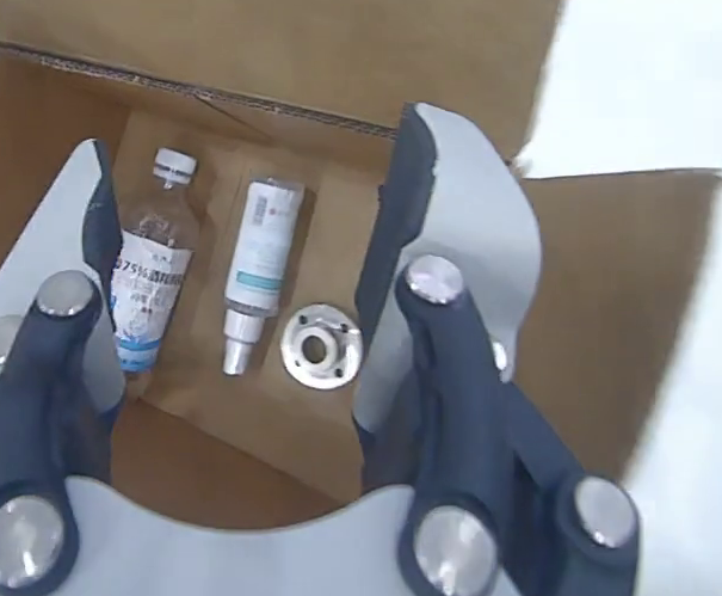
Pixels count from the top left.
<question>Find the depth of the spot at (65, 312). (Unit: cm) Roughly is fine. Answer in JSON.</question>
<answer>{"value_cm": 8}</answer>
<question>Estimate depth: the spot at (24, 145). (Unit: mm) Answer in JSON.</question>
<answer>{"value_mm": 338}</answer>
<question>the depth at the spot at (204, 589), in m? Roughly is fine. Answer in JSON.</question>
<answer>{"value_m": 0.06}</answer>
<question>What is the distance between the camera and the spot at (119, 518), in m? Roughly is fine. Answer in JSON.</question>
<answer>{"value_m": 0.06}</answer>
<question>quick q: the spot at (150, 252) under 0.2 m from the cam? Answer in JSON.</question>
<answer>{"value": false}</answer>
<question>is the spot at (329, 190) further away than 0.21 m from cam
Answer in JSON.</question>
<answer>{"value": true}</answer>
